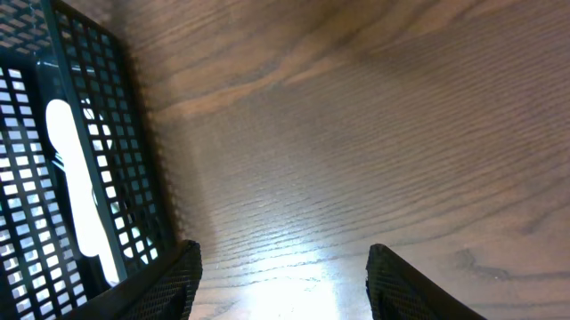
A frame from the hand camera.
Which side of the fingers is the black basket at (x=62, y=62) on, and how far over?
15.3 centimetres to the left

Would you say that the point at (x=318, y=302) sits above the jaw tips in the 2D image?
no

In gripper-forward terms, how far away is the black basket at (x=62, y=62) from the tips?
13.5 centimetres

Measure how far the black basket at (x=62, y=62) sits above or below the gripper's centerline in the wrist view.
5.0 centimetres up

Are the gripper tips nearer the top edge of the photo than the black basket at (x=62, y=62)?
no

